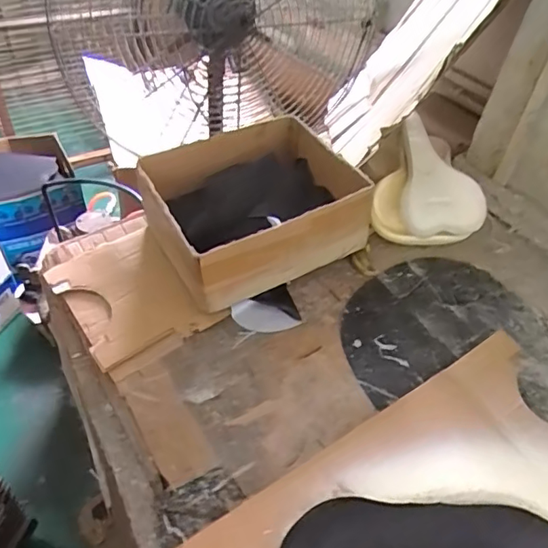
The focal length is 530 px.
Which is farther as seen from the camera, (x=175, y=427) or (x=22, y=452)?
(x=22, y=452)

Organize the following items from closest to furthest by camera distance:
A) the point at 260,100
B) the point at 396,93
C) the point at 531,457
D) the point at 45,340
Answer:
the point at 531,457
the point at 396,93
the point at 260,100
the point at 45,340

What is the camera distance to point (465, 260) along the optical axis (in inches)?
38.89

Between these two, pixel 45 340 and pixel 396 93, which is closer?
pixel 396 93

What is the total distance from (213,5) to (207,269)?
1.905ft

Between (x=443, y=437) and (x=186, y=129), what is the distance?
0.875 metres

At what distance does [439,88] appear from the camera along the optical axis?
1404mm

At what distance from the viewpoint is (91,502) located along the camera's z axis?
1.441 meters

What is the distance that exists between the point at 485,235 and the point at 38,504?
4.383 ft

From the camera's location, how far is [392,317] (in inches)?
35.19

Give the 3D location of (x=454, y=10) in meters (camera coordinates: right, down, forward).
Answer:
(0.350, -0.510, 1.021)

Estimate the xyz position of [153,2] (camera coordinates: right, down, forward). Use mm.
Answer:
(-239, -540, 1049)

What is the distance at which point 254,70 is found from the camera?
46.63 inches

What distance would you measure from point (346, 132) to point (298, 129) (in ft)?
0.683

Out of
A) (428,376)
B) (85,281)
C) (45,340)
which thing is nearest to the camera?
(428,376)

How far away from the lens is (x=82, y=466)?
1512 mm

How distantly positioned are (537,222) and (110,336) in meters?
0.823

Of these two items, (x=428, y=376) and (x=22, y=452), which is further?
(x=22, y=452)

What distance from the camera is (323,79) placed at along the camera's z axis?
4.133 ft

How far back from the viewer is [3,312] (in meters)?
1.769

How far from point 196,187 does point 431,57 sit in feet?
1.759

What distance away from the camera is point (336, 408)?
2.555 feet

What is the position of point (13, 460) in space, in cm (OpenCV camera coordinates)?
(-78.2, 56.0, 158.2)
